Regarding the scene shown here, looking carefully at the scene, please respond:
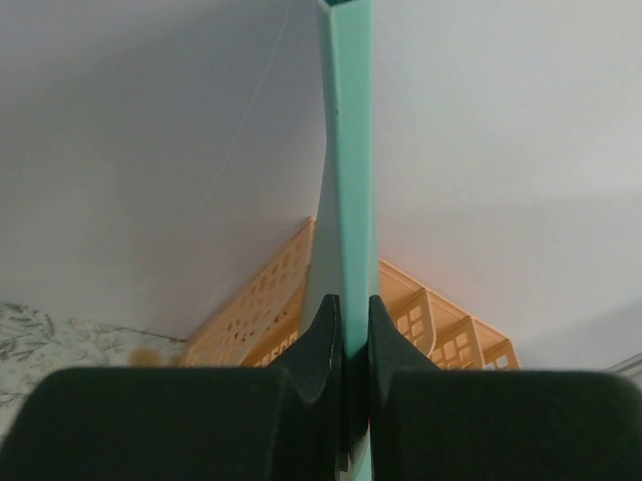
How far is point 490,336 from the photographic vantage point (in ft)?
1.755

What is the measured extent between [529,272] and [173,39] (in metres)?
0.490

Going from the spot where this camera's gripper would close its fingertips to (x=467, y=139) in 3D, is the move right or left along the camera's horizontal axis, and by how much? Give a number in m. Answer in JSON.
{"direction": "right", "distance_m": 0.119}

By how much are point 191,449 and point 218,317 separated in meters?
0.510

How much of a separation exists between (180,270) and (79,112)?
0.619ft

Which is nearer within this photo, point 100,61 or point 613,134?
point 100,61

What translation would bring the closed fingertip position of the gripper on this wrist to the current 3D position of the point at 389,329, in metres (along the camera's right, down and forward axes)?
(0.004, 0.002, -0.043)

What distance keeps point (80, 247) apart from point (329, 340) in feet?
1.296

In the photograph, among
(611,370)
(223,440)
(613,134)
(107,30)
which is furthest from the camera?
(611,370)

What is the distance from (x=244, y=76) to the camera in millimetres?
311

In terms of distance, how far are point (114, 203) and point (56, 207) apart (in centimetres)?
4.6

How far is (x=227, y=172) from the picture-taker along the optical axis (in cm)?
37.2

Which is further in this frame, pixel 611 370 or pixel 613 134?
pixel 611 370

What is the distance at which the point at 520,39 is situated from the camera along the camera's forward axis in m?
0.312

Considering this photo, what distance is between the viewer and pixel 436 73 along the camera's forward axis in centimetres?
32.6

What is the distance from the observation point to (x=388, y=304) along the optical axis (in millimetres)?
499

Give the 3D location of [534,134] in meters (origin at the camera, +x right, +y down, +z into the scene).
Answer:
(0.197, -0.098, 0.381)

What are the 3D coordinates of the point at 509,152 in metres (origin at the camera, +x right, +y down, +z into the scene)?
(0.179, -0.084, 0.394)

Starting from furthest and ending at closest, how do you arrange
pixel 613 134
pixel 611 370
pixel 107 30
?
pixel 611 370 → pixel 613 134 → pixel 107 30

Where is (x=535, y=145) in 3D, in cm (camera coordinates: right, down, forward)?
(20.4, -9.1, 39.2)

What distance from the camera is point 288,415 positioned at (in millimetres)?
38

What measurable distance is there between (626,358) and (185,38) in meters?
1.012

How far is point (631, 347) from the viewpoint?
31.83 inches

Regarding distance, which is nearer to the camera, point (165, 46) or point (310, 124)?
point (165, 46)

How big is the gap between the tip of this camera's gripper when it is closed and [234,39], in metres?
0.220

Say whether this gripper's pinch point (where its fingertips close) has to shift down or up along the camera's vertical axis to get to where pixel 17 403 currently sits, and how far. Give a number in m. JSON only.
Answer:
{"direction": "down", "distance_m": 0.134}

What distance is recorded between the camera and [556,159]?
409 millimetres
